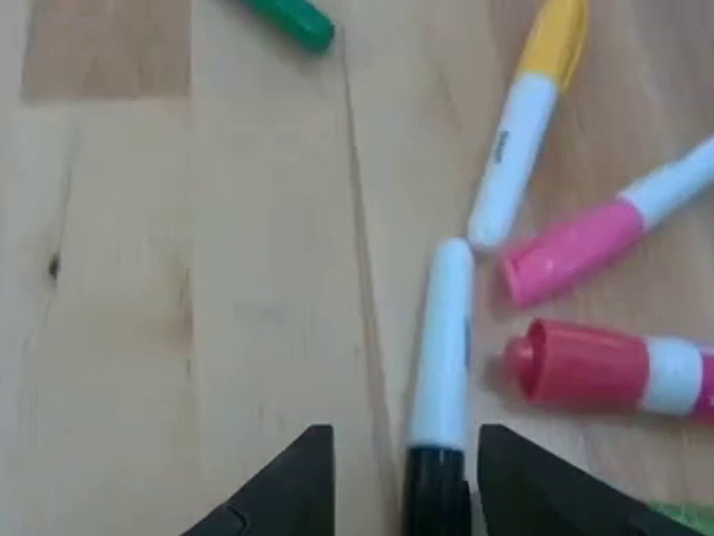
Is it the pink Expo marker located at x=576, y=365 or the yellow-capped marker located at x=559, y=31 that's closer to the gripper fingers? Answer: the pink Expo marker
From the camera's perspective on the wrist, up or down to point at the pink-capped marker located at x=545, y=263? Answer: up
Could you estimate how far the pink-capped marker located at x=545, y=263 is from the camera? No need to be exact. Answer: 14 cm
Does reaching the pink-capped marker located at x=545, y=263 mean moving the hand left or right? Answer: right
